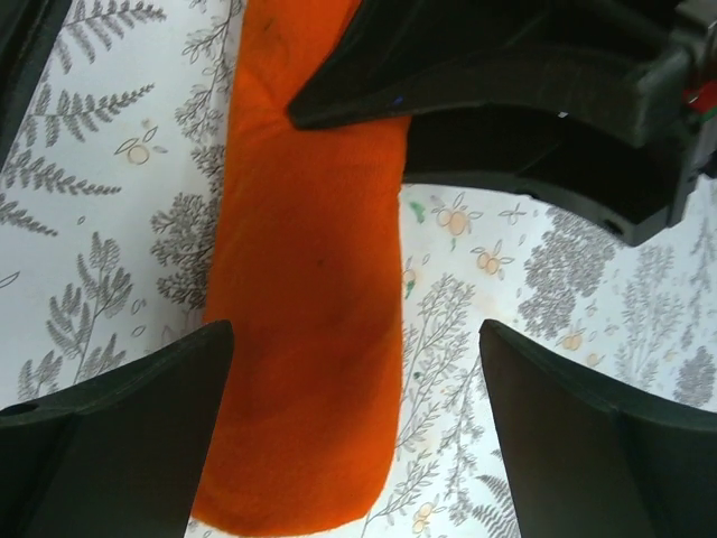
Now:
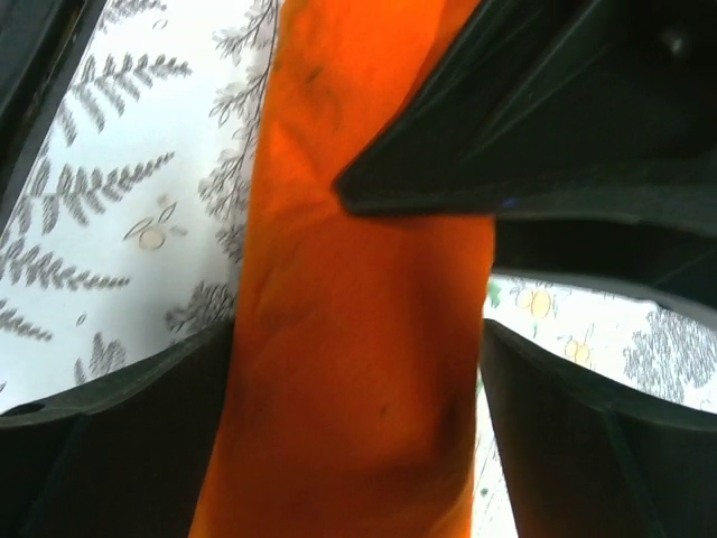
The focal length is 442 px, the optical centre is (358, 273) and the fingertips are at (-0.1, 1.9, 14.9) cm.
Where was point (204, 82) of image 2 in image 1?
[177, 26]
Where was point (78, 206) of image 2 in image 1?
[76, 125]
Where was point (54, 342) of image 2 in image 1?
[59, 238]
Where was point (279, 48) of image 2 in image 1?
[243, 7]
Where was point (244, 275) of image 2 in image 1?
[220, 182]
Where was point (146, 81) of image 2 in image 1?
[128, 23]
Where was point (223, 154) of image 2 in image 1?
[195, 87]
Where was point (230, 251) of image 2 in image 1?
[203, 168]
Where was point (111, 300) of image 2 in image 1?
[106, 205]
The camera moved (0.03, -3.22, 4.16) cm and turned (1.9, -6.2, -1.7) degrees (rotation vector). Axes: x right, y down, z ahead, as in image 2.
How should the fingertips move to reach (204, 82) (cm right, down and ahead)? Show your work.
In image 1: (177, 26)
Lens distortion: small
Corrected for the turn = (177, 26) rotated by (-1.9, 6.2, 1.7) degrees = (240, 49)
Shift in x = 240 - 204 = 36 px
Pixels from centre = 240 - 358 = -118 px
Depth = (focal length * move right - pixels from centre * move ahead) / shift = (442 * 0.03 - (-118) * 4.16) / 36 = (13.26 - (-490.88)) / 36 = 504.14 / 36 = 14.0 cm
Right of the camera = (x - centre x) * depth / focal length = (204 - 358) * 14.0 / 442 = -4.9 cm
Down from the camera = (y - centre y) * depth / focal length = (82 - 273) * 14.0 / 442 = -6.0 cm
From the fingertips = (right, down, depth) - fingertips = (-4.9, -6.0, 14.0) - (-0.1, 1.9, 14.9) = (-4.8, -7.9, -0.9) cm
Between the fingers? no
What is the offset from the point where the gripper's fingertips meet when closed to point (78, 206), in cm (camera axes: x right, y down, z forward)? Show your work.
In image 1: (76, 125)
Lens distortion: small
Corrected for the turn = (76, 125) rotated by (-1.9, 6.2, 1.7) degrees = (146, 142)
Shift in x = 146 - 78 = 68 px
Pixels from centre = 146 - 358 = -212 px
Depth = (focal length * move right - pixels from centre * move ahead) / shift = (442 * 0.03 - (-212) * 4.16) / 68 = (13.26 - (-881.92)) / 68 = 895.18 / 68 = 13.2 cm
Right of the camera = (x - centre x) * depth / focal length = (78 - 358) * 13.2 / 442 = -8.4 cm
Down from the camera = (y - centre y) * depth / focal length = (206 - 273) * 13.2 / 442 = -2.0 cm
From the fingertips = (right, down, depth) - fingertips = (-8.4, -2.0, 13.2) - (-0.1, 1.9, 14.9) = (-8.3, -3.9, -1.7) cm
Between the fingers? no
